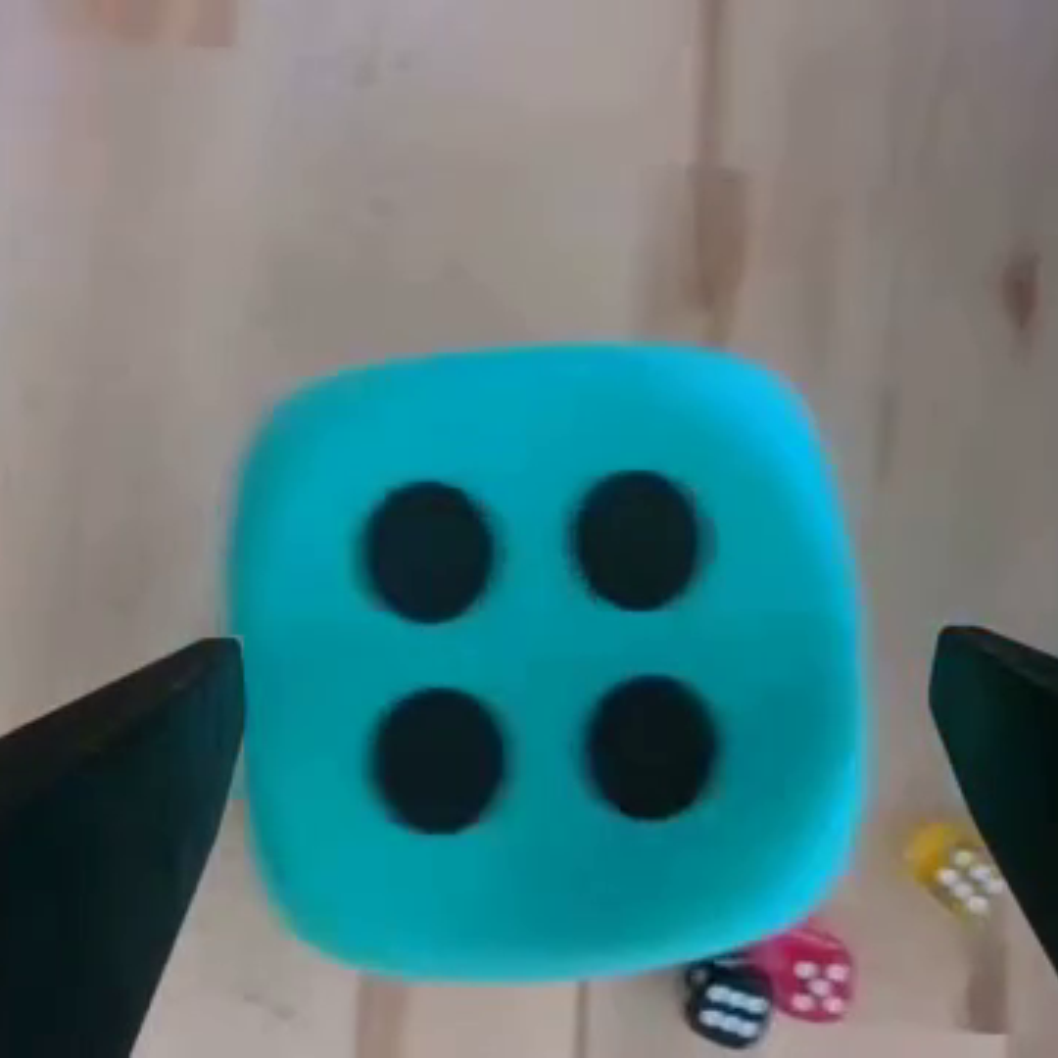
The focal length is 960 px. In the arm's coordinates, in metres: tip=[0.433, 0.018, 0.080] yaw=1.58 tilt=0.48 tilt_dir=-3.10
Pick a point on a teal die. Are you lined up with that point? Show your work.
Teal die: pixel (548, 592)
Spot straight below the gripper: (611, 682)
Error right in the picture ≈ -0.008 m
Error up in the picture ≈ 0.011 m
Picture right, in the arm's axes = (cos(yaw), sin(yaw)) = (cos(1.58), sin(1.58)) = (-0.009, 1.000)
Picture up, in the arm's axes = (-sin(yaw), cos(yaw)) = (-1.000, -0.009)
Move = error right × picture right + error up × picture up = -0.008 × (-0.009, 1.000) + 0.011 × (-1.000, -0.009) = (-0.011, -0.008) m
Target = tip + move = (0.433, 0.018) + (-0.011, -0.008) = (0.422, 0.010) m
Distance to move = √((-0.011)² + (-0.008)²) = 0.014 m
Lined up (within 0.02 m)? 0.014 < 0.02, so yes
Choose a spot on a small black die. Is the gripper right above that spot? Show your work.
Small black die: pixel (733, 994)
Spot straight below the gripper: (611, 682)
Error right in the picture ≈ 0.028 m
Error up in the picture ≈ -0.061 m
Picture right, in the arm's axes = (cos(yaw), sin(yaw)) = (cos(1.58), sin(1.58)) = (-0.009, 1.000)
Picture up, in the arm's axes = (-sin(yaw), cos(yaw)) = (-1.000, -0.009)
Move = error right × picture right + error up × picture up = 0.028 × (-0.009, 1.000) + (-0.061) × (-1.000, -0.009) = (0.061, 0.029) m
Target = tip + move = (0.433, 0.018) + (0.061, 0.029) = (0.494, 0.047) m
Distance to move = √(0.061² + 0.029²) = 0.068 m
Lined up (within 0.02 m)? 0.068 ≥ 0.02, so no
